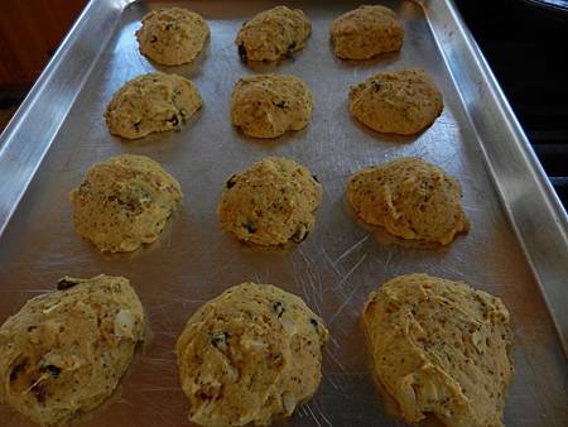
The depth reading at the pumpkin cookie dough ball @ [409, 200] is 47.8 cm.
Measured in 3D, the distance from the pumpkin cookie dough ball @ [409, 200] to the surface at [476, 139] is 8.5 cm.
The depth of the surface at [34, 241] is 49.6 cm.
